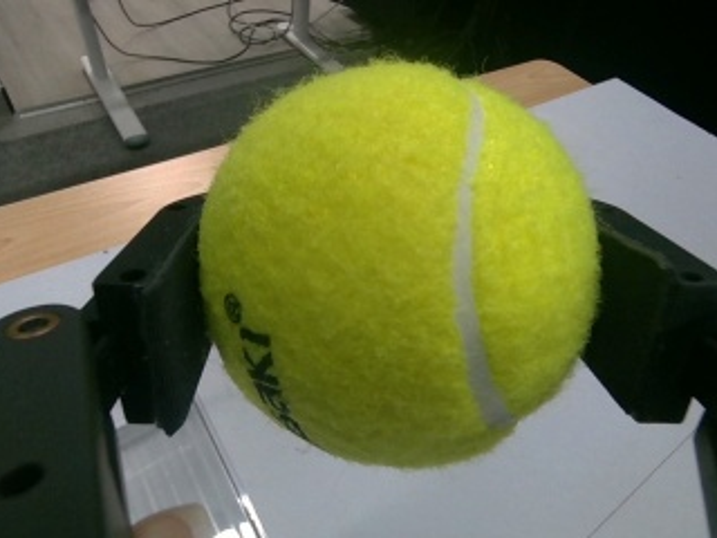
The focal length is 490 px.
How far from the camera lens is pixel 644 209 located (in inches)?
17.17

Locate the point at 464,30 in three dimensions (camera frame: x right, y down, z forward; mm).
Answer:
(333, -749, 1524)

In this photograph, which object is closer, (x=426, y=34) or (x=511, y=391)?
(x=511, y=391)

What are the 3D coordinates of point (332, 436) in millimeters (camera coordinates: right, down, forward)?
(-3, 21, 61)

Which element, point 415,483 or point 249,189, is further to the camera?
point 415,483

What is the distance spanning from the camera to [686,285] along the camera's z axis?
7.2 cm

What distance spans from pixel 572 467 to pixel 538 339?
9.97 inches

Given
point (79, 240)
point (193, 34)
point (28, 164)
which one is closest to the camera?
point (79, 240)

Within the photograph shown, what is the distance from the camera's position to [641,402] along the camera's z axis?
0.264 feet

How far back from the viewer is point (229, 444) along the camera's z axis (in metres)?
0.25

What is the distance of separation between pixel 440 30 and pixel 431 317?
196.0cm

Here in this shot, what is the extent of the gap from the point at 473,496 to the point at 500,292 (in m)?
0.23

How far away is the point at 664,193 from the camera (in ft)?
1.50

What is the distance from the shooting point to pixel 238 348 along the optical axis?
0.06 meters

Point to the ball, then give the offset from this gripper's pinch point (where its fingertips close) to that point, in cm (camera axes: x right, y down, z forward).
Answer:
(395, 258), offset (0.0, 0.3, -5.8)

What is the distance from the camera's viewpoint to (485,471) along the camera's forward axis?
10.19 inches

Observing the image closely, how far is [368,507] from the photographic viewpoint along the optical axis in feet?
0.78

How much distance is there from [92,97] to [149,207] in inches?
61.06
